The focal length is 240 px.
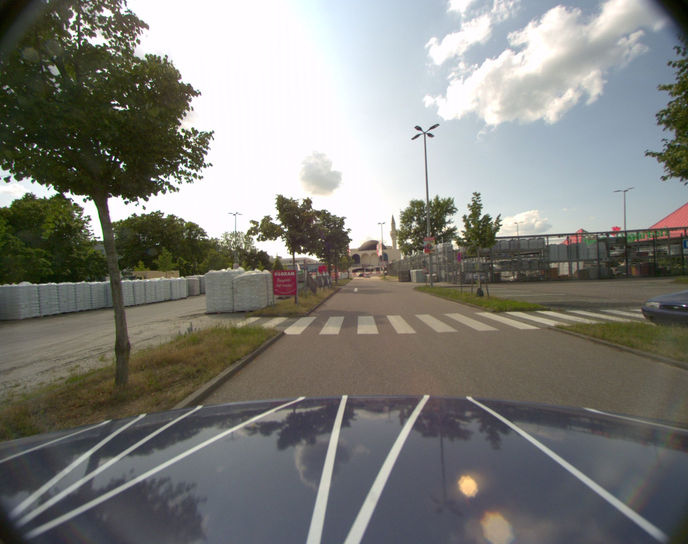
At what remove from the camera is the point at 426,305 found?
38.1ft

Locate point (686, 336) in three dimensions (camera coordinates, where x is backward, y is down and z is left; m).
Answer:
(-4.71, 1.20, -6.65)

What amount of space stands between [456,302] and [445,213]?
2379 inches

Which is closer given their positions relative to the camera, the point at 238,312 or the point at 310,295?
the point at 238,312

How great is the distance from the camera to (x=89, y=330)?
9.49m

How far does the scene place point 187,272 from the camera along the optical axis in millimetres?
51608

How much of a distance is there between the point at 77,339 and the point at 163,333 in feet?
10.0

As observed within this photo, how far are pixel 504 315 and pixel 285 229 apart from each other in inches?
366

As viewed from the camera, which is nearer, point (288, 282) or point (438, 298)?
point (288, 282)

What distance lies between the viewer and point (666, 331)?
5.08 meters

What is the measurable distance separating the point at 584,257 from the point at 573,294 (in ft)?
51.2

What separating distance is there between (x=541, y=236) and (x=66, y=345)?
33.6m

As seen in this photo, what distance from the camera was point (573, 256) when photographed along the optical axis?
24.3 meters

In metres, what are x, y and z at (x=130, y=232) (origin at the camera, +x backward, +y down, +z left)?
(-65.75, -11.60, 58.33)

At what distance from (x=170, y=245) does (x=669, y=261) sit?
326 ft

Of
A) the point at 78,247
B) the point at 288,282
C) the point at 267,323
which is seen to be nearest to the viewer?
the point at 267,323

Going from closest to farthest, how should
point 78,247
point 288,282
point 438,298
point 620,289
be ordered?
point 288,282 < point 438,298 < point 620,289 < point 78,247

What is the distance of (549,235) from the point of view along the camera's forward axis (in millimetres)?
24425

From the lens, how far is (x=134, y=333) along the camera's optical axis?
820cm

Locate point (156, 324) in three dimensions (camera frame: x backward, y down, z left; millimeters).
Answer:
(-9802, 2010, 7674)

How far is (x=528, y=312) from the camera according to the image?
329 inches

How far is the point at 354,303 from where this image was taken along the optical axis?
13325mm

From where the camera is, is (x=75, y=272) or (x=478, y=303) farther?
(x=75, y=272)
